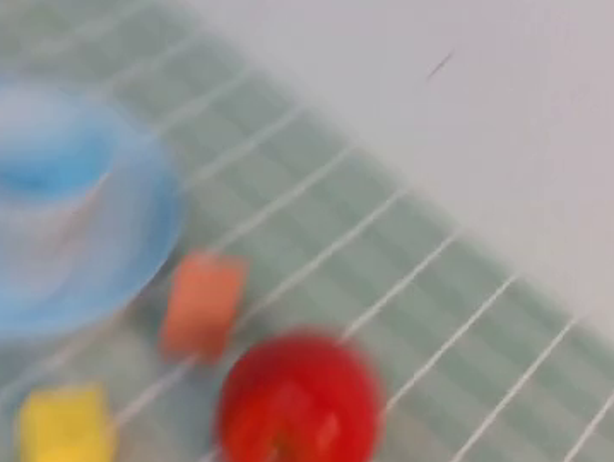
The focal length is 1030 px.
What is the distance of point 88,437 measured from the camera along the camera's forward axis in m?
0.438

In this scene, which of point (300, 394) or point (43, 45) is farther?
point (43, 45)

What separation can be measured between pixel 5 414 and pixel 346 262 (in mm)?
203

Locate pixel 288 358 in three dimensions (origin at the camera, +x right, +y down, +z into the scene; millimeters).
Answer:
(-8, 57, 458)

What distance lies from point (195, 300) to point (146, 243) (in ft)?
0.171

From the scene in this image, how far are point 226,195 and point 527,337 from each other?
188 millimetres

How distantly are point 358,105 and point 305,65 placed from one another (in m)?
0.044

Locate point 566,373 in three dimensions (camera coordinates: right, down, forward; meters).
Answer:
(0.144, 0.079, 0.570)

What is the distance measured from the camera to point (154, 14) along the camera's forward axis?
2.186 ft

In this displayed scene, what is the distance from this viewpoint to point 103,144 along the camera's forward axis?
573 millimetres

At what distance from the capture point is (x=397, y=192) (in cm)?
62.2

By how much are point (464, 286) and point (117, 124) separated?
21.8 cm

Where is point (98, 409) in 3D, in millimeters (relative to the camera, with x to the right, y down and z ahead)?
(-91, 78, 449)

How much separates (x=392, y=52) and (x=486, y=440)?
0.236 meters

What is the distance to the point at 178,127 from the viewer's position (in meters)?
0.609

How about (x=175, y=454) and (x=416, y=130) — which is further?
(x=416, y=130)

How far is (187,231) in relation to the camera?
0.562 m

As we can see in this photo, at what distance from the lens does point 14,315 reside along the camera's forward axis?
0.498m

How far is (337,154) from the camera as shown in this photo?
0.627 m

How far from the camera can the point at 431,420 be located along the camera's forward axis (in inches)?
20.82

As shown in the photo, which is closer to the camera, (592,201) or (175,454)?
(175,454)
